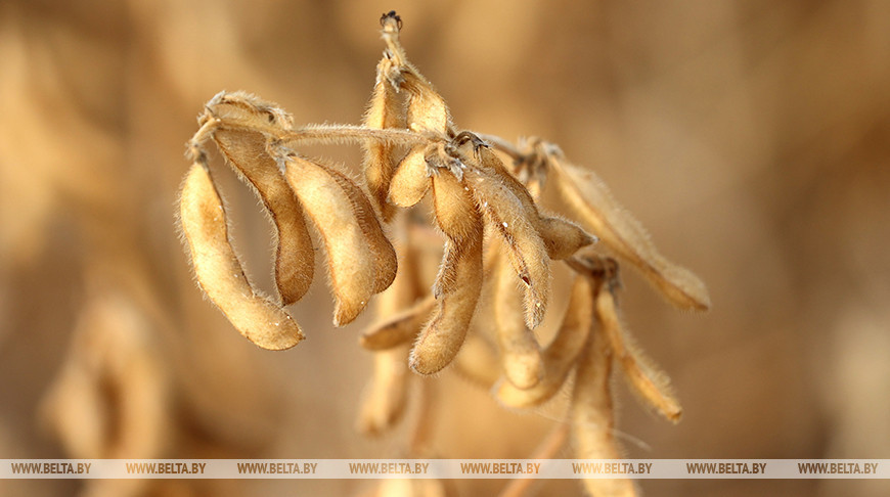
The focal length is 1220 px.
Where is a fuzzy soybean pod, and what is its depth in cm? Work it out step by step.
Pixel: (267, 187)
Opposite edges: (234, 93), (304, 294)
Span in pixels = √((304 - 234)² + (294 - 93)²) = 213 px
Actual span ≈ 4.2 cm
Depth = focal length × actual span / span in pixels = 1220 × 4.2 / 213 = 24.1 cm
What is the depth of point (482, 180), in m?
0.231
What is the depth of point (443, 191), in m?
0.233
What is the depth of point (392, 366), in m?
0.355
